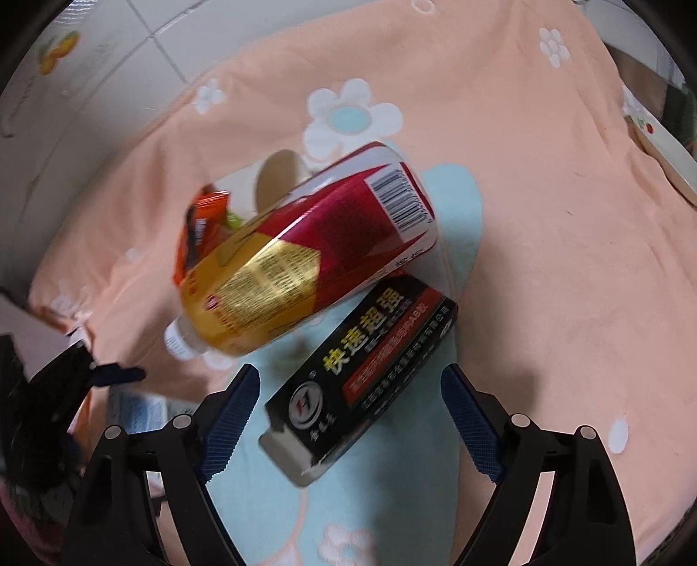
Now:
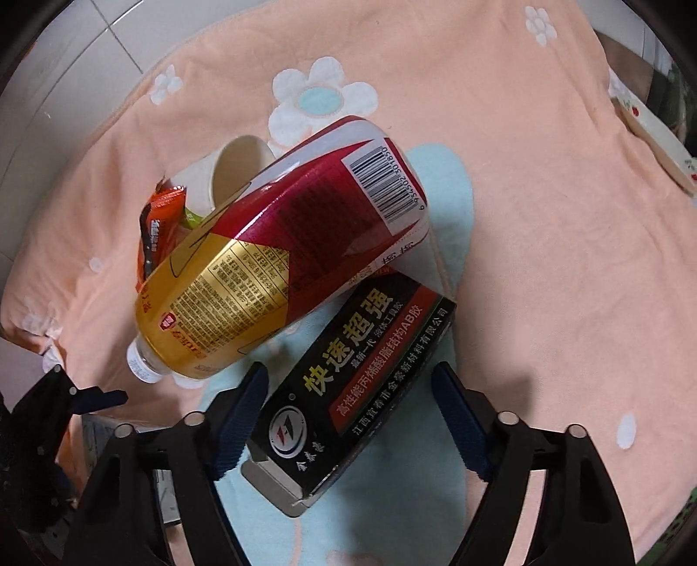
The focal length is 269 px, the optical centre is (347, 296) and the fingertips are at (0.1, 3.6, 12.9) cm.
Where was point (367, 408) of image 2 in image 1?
[375, 386]
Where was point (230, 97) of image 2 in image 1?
[268, 112]
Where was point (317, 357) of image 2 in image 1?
[336, 342]
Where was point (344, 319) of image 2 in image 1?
[361, 312]
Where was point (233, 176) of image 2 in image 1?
[273, 185]
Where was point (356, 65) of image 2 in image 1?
[383, 87]
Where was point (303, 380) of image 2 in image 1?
[323, 361]
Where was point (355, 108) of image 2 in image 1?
[382, 127]
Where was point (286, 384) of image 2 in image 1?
[307, 365]
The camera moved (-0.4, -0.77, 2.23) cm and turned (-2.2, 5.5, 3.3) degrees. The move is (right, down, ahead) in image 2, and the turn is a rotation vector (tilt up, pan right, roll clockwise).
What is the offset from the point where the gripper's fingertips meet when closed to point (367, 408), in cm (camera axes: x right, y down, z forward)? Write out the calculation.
In image 1: (375, 386)
Lens distortion: small
With the camera's turn undone = (375, 386) rotated by (2.2, -5.5, -3.3) degrees = (354, 373)
Shift in y = 373 - 408 = -35 px
Pixels from centre = 373 - 296 = 77 px
Depth = (focal length × move down - pixels from centre × move ahead) / shift = (269 × (-0.77) - 77 × 2.23) / (-35) = (-207.13 - 171.71) / (-35) = -378.84 / (-35) = 10.8 cm
Right of the camera ≈ 0.9 cm
Down from the camera ≈ 4.8 cm
Offset = (right, down, depth) - fingertips = (0.9, 4.8, 10.8) - (0.1, 3.6, 12.9) = (0.8, 1.2, -2.1) cm
Would closing now pinch that exact spot? yes
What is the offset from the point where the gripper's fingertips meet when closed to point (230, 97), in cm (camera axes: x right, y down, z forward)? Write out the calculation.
In image 1: (268, 112)
Lens distortion: too large to triangulate
Depth by eye ≈ 16.3 cm
Right of the camera ≈ -9.8 cm
Down from the camera ≈ -16.7 cm
Offset = (right, down, depth) - fingertips = (-9.8, -16.7, 16.3) - (0.1, 3.6, 12.9) = (-9.9, -20.3, 3.4) cm
Would closing now pinch that exact spot? no
